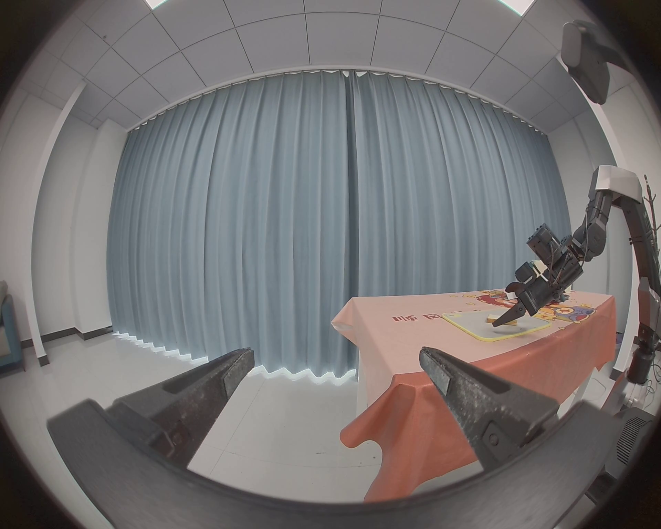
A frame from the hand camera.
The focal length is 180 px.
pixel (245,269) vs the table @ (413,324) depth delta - 0.90 meters.
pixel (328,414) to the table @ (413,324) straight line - 0.93 meters.
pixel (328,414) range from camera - 0.88 meters.
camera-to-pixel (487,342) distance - 0.25 meters.
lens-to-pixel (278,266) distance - 1.31 meters.
